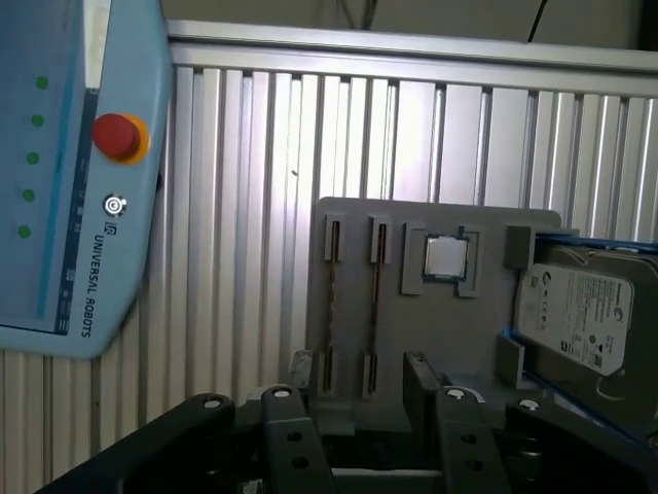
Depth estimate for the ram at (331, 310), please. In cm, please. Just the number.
33.7
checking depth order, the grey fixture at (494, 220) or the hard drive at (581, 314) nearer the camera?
hard drive
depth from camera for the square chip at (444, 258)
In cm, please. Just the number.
32.7
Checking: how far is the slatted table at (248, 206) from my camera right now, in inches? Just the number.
13.3
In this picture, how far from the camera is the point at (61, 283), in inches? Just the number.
12.2
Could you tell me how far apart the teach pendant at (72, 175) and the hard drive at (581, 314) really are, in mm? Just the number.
370
